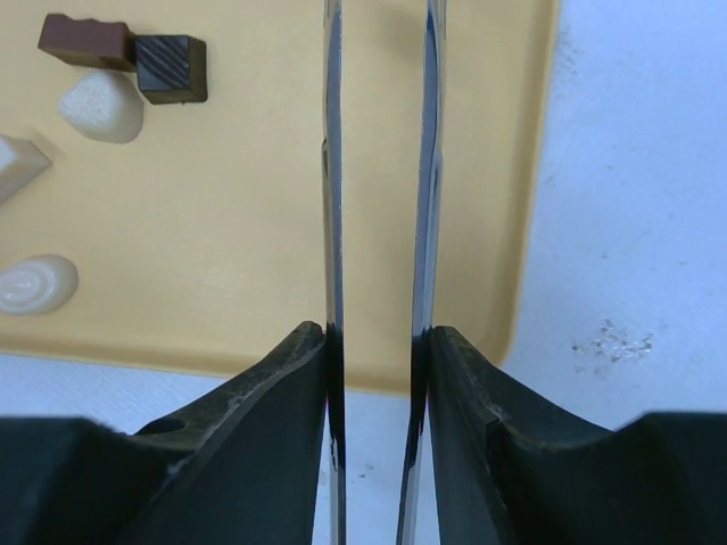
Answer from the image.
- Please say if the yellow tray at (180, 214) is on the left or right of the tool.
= left
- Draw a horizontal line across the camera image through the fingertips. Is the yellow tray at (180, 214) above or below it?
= above
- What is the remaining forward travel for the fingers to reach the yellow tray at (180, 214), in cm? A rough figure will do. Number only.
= 9
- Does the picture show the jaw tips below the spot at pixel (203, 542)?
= no
